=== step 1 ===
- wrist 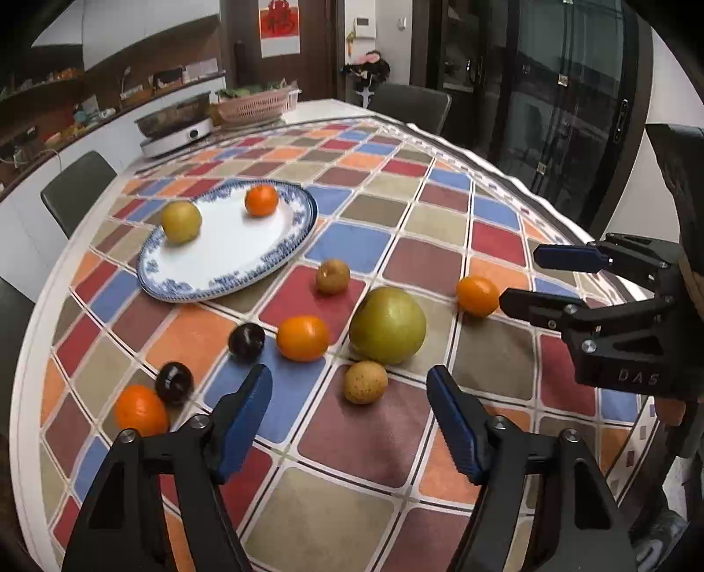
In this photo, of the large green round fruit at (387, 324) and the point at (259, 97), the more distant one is the point at (259, 97).
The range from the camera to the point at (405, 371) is one hundred seventy-four millimetres.
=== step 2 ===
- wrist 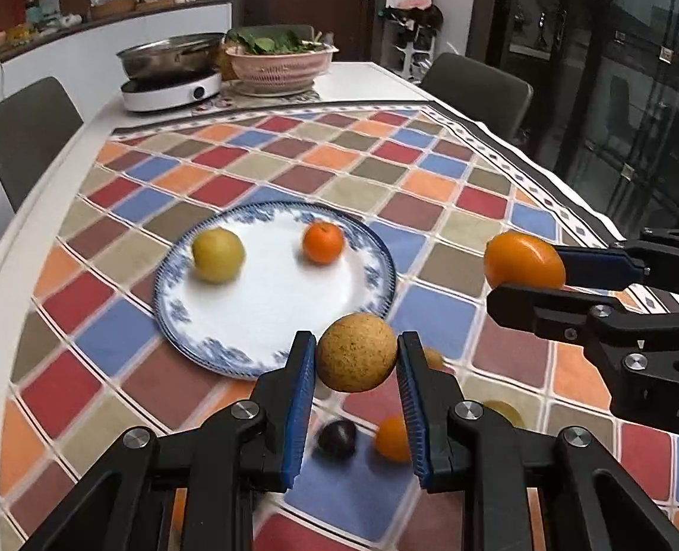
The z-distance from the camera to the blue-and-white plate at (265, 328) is two hundred eighty-six millimetres.
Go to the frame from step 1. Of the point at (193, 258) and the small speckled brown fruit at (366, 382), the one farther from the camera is the point at (193, 258).
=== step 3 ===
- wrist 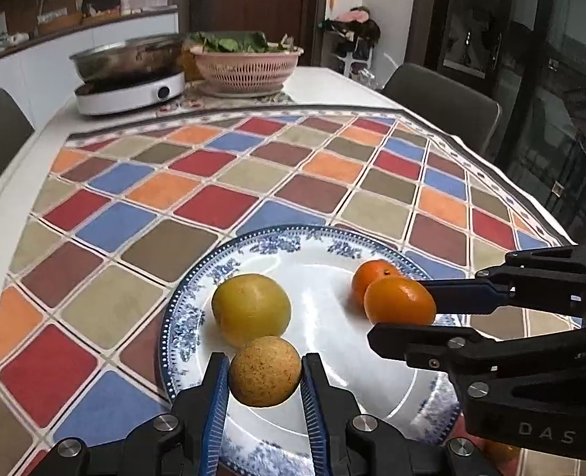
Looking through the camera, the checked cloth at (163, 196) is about three hundred thirty-nine millimetres away.
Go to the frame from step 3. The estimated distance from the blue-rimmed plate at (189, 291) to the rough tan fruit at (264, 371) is one hundred forty-three millimetres.
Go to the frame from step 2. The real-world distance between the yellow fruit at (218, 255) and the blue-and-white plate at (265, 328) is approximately seventy-two millimetres.
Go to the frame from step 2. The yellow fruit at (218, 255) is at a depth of two hundred ninety-five millimetres.
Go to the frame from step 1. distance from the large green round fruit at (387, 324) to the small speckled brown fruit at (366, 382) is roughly thirty-five millimetres
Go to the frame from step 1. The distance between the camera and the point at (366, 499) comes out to one hundred twenty-one millimetres.
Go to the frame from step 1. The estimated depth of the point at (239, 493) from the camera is one hundred nineteen millimetres.
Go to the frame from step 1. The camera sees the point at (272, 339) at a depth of one hundred ninety-one millimetres.
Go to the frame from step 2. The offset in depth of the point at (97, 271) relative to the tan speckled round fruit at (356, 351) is two hundred nineteen millimetres.
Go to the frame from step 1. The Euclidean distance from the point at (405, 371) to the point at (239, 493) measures one hundred thirty-three millimetres.
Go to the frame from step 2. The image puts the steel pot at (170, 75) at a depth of six hundred thirty-two millimetres.
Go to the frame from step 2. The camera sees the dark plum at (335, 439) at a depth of two hundred five millimetres.
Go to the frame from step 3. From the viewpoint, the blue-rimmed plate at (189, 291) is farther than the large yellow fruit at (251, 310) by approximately forty-two millimetres.
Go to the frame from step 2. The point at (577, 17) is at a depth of one thousand seventeen millimetres.
